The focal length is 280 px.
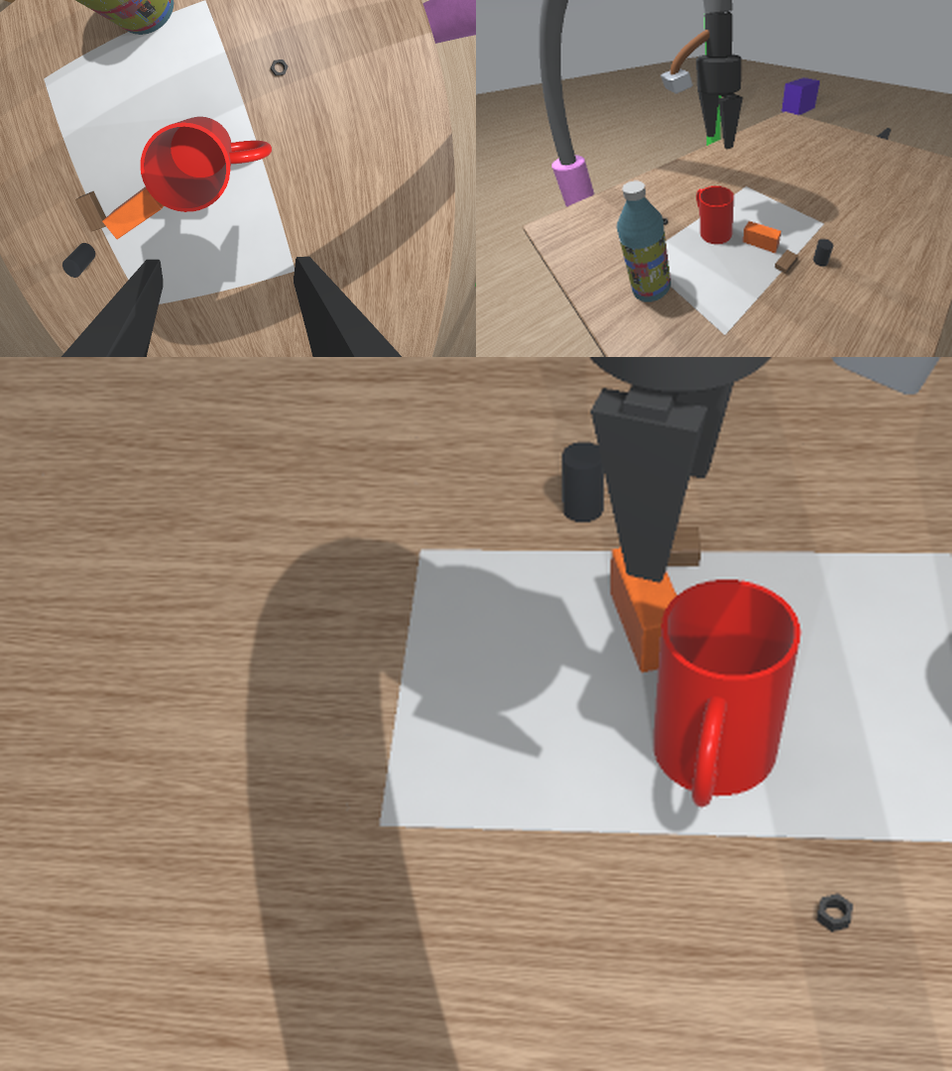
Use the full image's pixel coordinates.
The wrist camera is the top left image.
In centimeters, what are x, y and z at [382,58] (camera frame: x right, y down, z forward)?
(16.9, -13.7, 28.0)

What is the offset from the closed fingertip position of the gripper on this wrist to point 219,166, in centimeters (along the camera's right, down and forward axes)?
(-1.6, -5.5, 18.2)

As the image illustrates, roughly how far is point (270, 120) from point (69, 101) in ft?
0.787

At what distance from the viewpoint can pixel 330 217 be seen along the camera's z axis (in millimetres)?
329

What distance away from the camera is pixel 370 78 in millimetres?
286

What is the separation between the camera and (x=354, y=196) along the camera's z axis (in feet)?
1.057

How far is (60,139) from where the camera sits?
11.85 inches

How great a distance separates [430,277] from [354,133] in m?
0.276

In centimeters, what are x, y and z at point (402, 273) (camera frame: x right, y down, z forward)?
(24.4, 13.8, 35.4)

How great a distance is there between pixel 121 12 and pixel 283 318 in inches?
16.41

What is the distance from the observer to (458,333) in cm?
125.0

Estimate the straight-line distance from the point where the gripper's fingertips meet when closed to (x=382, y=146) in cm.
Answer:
26.6

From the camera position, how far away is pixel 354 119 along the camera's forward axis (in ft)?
0.980

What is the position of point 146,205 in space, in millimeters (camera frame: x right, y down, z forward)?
(-94, 27, 280)

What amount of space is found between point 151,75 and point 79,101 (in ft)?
0.310

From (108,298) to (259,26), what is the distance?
1.352 feet

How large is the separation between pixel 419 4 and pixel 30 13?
19.72 inches

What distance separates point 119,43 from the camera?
0.273m

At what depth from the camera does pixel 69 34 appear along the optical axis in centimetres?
26.7

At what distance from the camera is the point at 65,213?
32.7 cm
